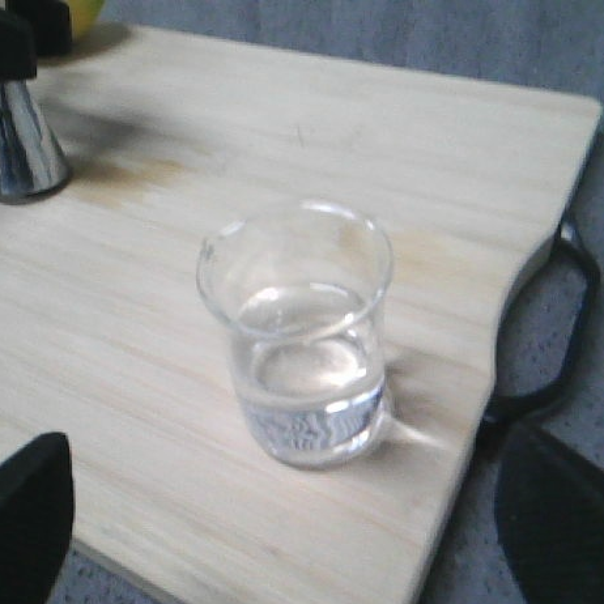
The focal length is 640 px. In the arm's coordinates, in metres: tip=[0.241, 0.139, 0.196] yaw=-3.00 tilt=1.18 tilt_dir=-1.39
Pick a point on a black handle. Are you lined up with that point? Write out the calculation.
Black handle: pixel (505, 408)
Where the gripper would land if lowered straight down: (326, 603)
Offset right in the image ≈ 0.057 m
Offset up in the image ≈ 0.055 m
Image right, in the arm's axes = (cos(yaw), sin(yaw)) = (cos(-3.00), sin(-3.00)) = (-0.990, -0.141)
Image up, in the arm's axes = (-sin(yaw), cos(yaw)) = (0.141, -0.990)
Move = offset right × image right + offset up × image up = 0.057 × (-0.990, -0.141) + 0.055 × (0.141, -0.990) = (-0.049, -0.062) m
New position = tip + move = (0.241, 0.139) + (-0.049, -0.062) = (0.192, 0.077) m
Distance to move = √((-0.049)² + (-0.062)²) = 0.079 m
Lined up (within 0.02 m)? 0.079 ≥ 0.02, so no
